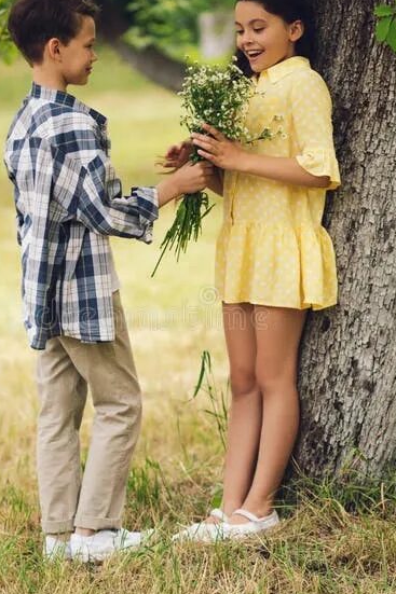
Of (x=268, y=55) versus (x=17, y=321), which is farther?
(x=17, y=321)

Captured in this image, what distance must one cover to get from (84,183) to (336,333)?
1.19 meters

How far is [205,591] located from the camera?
7154 millimetres

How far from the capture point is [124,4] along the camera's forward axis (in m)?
43.8

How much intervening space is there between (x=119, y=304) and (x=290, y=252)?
2.10 ft

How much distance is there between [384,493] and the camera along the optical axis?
315 inches

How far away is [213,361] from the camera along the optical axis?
566 inches

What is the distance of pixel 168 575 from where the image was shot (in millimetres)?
7253

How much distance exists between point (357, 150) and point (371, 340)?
2.22ft

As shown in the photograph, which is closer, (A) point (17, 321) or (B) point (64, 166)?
(B) point (64, 166)

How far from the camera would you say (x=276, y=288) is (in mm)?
7795

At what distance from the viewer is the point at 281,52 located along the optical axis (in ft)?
25.9

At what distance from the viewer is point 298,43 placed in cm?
801

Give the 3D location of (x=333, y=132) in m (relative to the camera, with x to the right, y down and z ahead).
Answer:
(0.48, -0.59, 8.01)

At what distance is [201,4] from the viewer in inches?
954

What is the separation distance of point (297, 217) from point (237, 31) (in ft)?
2.30

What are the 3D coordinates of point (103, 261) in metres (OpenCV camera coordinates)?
(-0.32, -0.12, 7.68)

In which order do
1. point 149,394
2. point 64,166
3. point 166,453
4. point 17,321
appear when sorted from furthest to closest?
point 17,321 → point 149,394 → point 166,453 → point 64,166

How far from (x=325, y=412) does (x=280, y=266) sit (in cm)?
66

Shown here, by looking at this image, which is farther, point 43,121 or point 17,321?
point 17,321

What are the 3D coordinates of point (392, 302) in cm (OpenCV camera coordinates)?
(68, 2, 792)

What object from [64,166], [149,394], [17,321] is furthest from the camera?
[17,321]

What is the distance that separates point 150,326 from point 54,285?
8.68m
